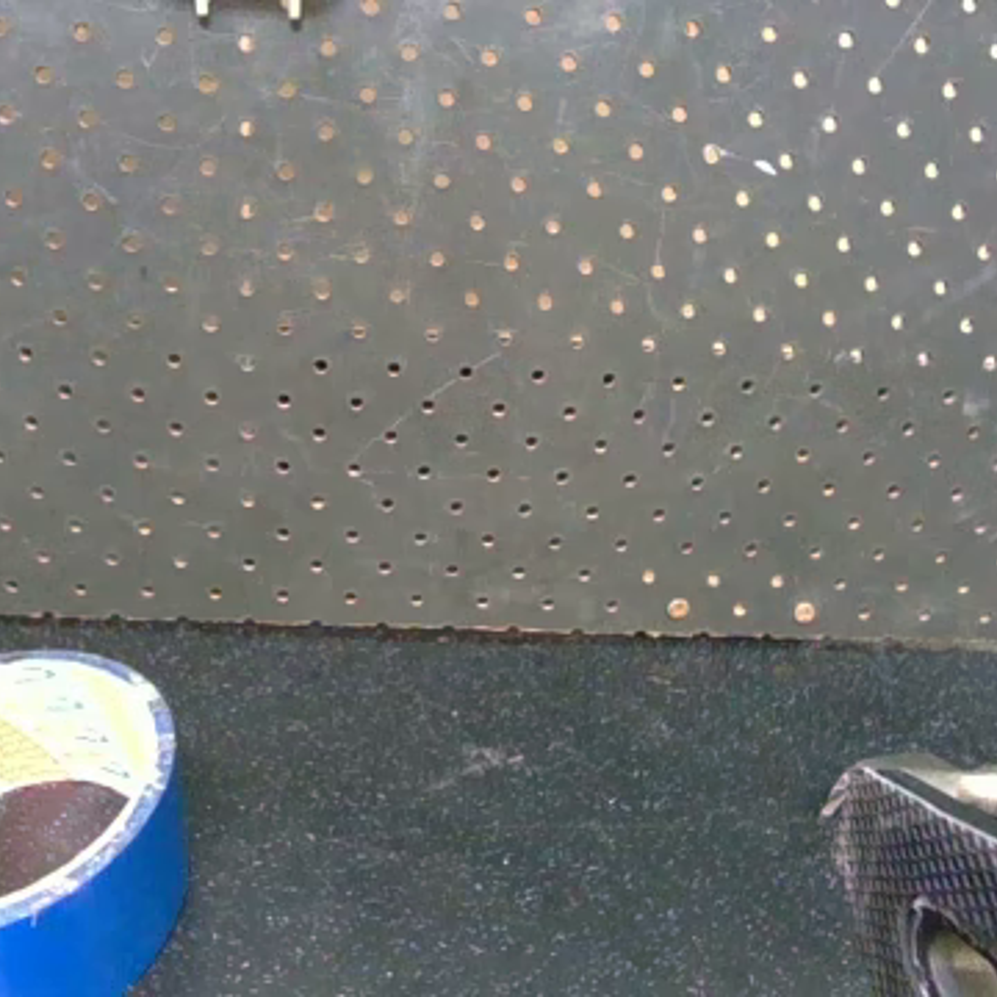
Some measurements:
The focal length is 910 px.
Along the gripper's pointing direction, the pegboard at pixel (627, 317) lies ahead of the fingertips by 0.24 metres.
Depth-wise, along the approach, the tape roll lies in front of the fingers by 0.13 metres.
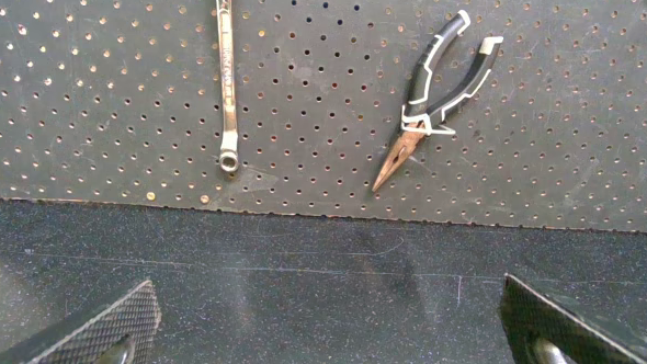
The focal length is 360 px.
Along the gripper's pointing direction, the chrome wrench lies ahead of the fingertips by 0.23 metres.
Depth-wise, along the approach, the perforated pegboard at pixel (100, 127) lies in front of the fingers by 0.22 metres.
